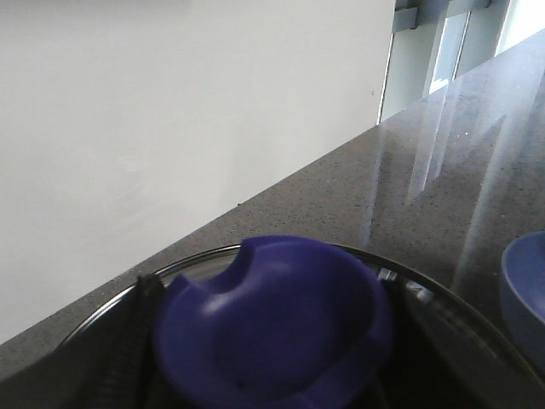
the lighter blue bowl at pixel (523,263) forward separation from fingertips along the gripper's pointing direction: 210 millimeters
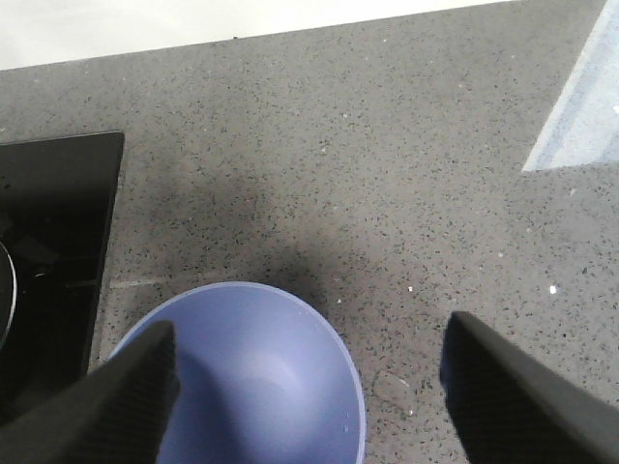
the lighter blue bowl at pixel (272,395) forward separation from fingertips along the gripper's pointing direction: 153 millimeters
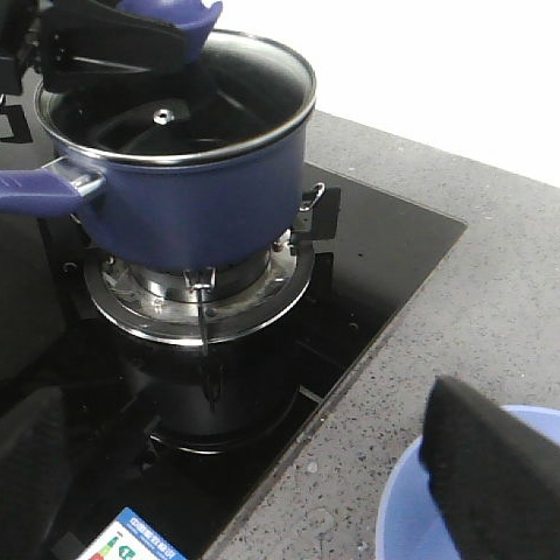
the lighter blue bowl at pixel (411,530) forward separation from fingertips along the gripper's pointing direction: 113 millimeters
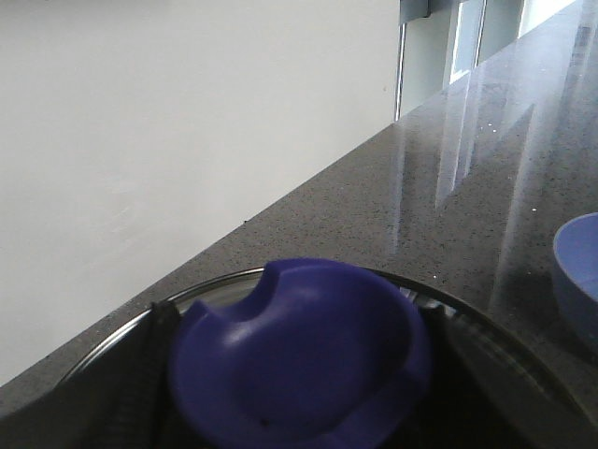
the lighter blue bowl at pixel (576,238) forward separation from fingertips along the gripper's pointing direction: 223 millimeters
